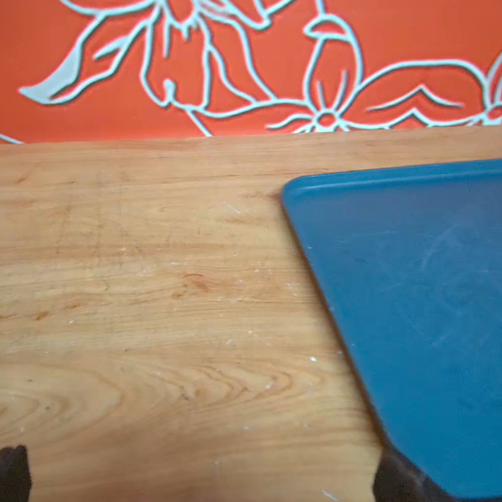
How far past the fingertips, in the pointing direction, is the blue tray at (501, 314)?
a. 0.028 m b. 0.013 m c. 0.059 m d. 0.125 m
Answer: d.
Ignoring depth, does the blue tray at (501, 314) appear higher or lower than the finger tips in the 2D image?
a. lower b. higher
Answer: b.
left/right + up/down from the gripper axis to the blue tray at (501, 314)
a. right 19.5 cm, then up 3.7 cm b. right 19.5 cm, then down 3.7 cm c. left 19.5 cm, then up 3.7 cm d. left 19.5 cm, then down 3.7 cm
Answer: b.
